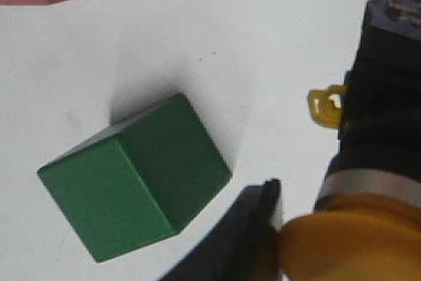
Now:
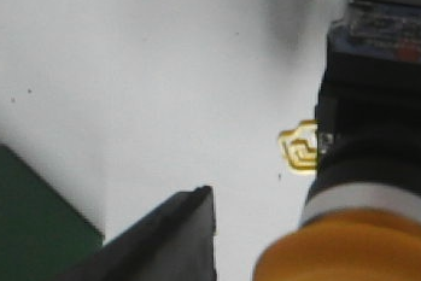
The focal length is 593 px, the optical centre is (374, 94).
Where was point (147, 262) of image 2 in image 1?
on the gripper
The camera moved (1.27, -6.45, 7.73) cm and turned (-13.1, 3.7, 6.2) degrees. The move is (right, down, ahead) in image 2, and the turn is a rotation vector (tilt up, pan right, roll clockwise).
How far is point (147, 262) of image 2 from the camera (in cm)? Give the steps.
In image 1: it moves with the camera, so can't triangulate
Depth ~ 8.9 cm
